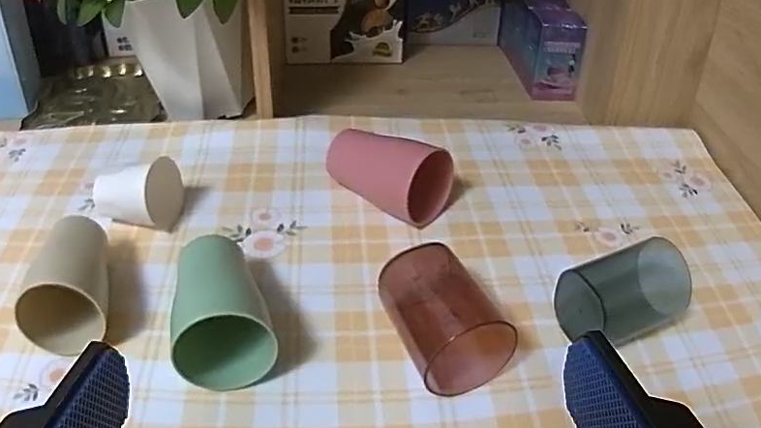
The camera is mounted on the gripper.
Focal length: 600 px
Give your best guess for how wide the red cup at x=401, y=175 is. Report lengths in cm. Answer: 6.4 cm
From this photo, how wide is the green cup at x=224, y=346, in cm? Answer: 6.3 cm
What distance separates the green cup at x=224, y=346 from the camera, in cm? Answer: 41.9 cm
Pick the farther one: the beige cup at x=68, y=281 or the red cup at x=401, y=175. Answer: the red cup
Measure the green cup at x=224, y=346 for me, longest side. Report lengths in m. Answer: 0.112 m
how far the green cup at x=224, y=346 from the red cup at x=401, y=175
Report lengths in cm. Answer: 20.3 cm
